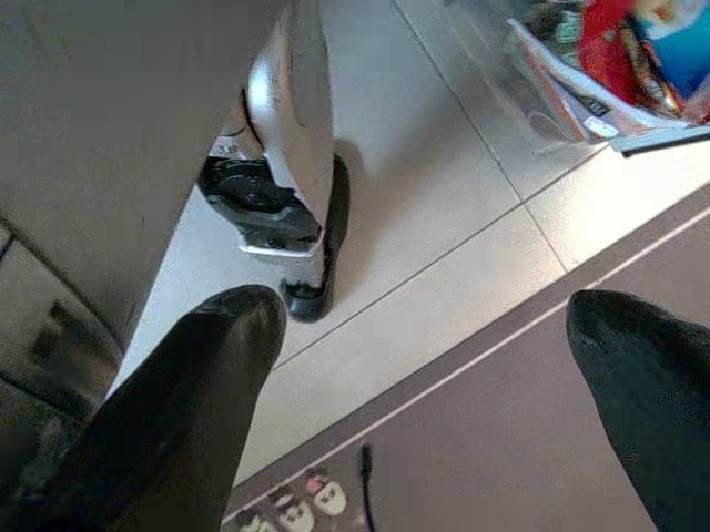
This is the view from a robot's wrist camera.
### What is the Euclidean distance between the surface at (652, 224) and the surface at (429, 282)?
Close to 29.6 cm.

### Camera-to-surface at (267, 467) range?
I'd say 62.1 cm.

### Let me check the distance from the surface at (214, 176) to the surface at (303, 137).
Somewhere around 6.1 cm.

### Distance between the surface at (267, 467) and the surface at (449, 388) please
Somewhere around 27.5 cm.

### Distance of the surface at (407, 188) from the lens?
About 57.9 cm.

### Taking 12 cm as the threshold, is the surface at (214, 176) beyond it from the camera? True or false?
True

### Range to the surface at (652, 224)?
Roughly 57.7 cm from the viewpoint.

